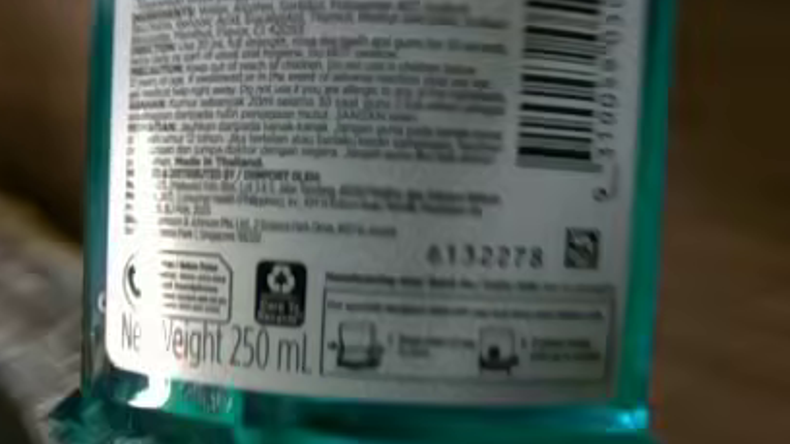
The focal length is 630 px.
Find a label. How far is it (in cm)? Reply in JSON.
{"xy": [378, 49], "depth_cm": 6.2}
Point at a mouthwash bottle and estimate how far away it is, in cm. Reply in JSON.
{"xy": [361, 435], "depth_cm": 6.5}
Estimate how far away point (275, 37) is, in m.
0.06
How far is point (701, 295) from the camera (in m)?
0.11
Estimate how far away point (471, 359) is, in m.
0.07
